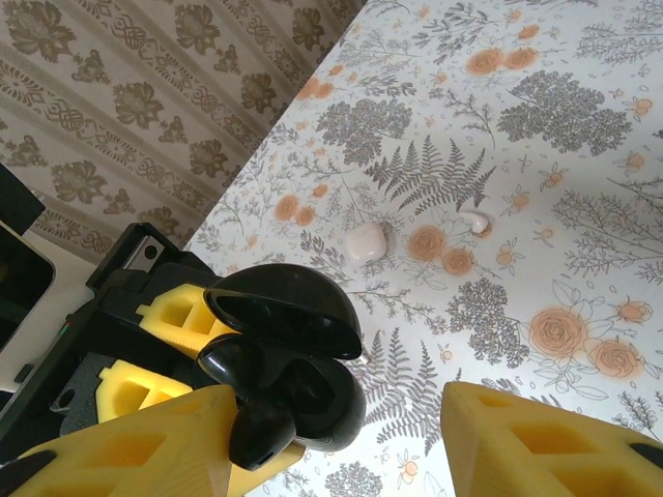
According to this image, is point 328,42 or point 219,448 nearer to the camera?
point 219,448

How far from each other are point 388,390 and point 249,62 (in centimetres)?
55.5

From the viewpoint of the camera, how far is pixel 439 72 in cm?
50.9

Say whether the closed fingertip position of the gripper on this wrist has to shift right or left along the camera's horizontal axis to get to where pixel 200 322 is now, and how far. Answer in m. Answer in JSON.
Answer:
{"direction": "left", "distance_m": 0.046}

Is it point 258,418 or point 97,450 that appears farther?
point 258,418

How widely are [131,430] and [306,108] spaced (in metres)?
0.612

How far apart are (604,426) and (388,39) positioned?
621mm

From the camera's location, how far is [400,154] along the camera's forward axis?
1.602 ft

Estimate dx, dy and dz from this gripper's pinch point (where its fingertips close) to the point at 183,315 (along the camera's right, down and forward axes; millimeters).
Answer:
(-54, -12, 48)

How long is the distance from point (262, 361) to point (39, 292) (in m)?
0.078

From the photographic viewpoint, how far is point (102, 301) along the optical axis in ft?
0.476

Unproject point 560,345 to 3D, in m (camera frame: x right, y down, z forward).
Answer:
(0.180, 0.077, 0.319)

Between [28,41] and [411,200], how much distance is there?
497 millimetres

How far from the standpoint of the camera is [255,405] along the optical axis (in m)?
0.092

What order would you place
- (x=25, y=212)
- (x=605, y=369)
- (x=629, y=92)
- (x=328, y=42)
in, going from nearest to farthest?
(x=25, y=212), (x=605, y=369), (x=629, y=92), (x=328, y=42)

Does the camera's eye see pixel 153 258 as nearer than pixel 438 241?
Yes

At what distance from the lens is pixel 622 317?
1.002 feet

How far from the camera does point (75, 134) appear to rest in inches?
21.78

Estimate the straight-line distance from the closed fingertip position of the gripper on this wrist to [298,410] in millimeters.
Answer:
12

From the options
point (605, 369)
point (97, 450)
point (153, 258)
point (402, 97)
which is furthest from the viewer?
point (402, 97)

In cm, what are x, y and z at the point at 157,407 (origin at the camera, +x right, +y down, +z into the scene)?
(-3.5, 3.1, 7.9)

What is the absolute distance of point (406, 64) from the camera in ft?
1.800

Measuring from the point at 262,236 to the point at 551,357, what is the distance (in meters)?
0.377

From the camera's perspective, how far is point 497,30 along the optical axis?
48.8 centimetres

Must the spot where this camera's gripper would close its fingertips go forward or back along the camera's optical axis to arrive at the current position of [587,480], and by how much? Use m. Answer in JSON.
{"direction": "back", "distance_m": 0.034}

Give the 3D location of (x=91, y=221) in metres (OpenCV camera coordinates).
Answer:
(-0.373, -0.042, 0.616)

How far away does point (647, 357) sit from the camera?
28.7 centimetres
